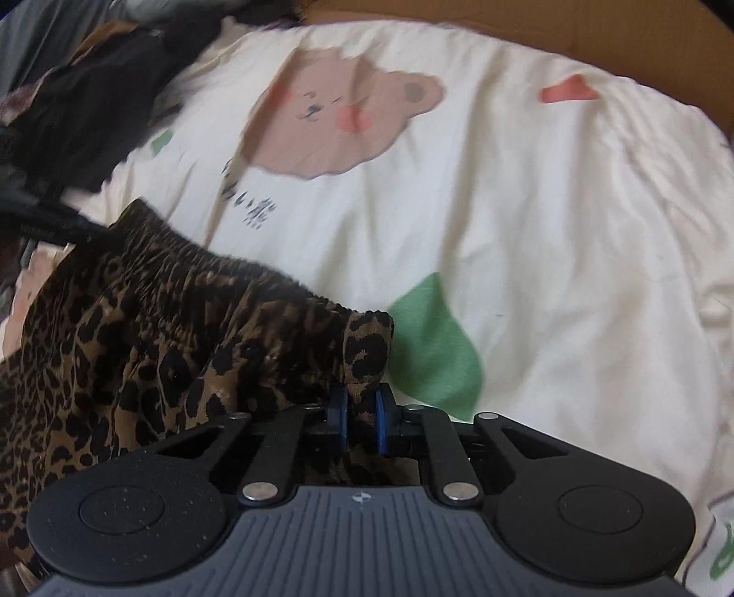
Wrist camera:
From where the picture was taken, the point at (394, 200) is about 22 centimetres away.
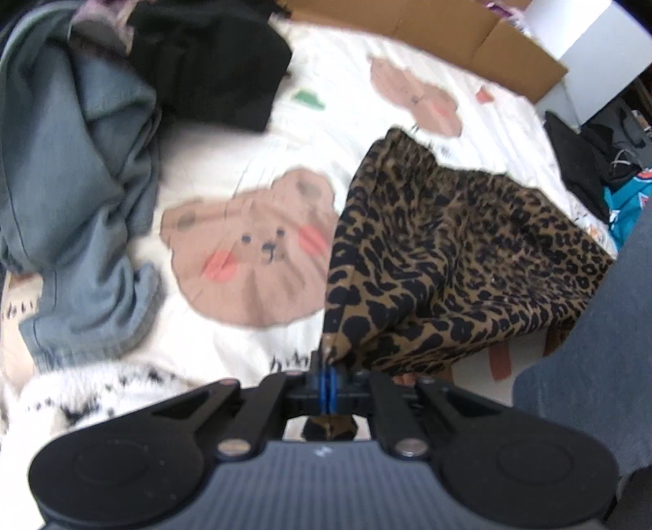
From where the picture was taken, the point at (91, 138) is about 21 centimetres away.
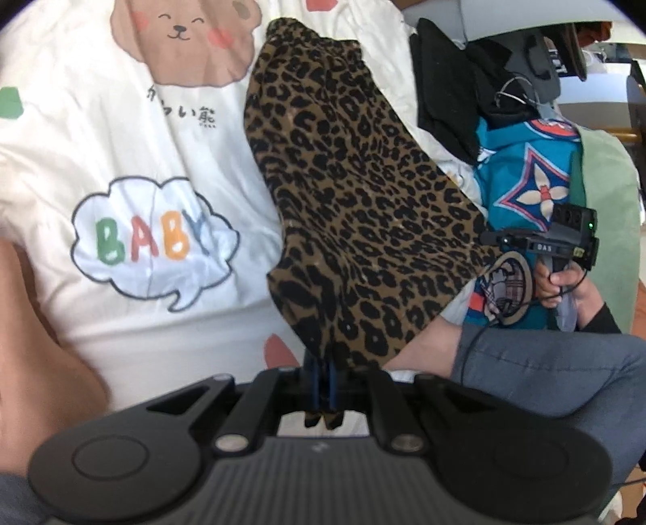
From where the picture was taken, the point at (519, 63) is about 58 centimetres away.
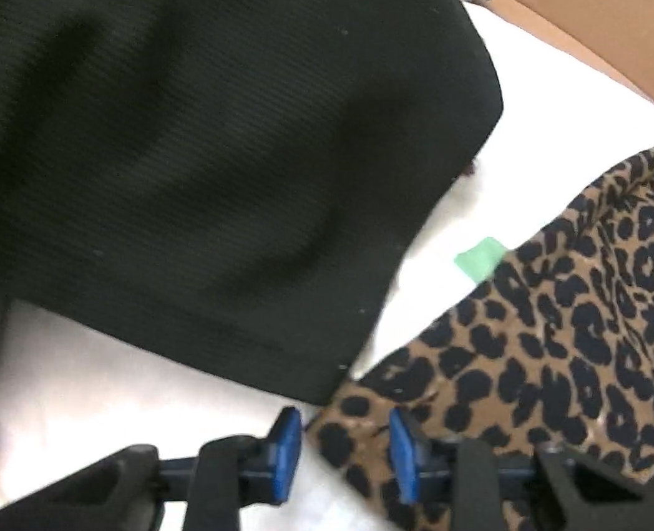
From where the picture was taken, the point at (273, 81) is about 15 centimetres away.
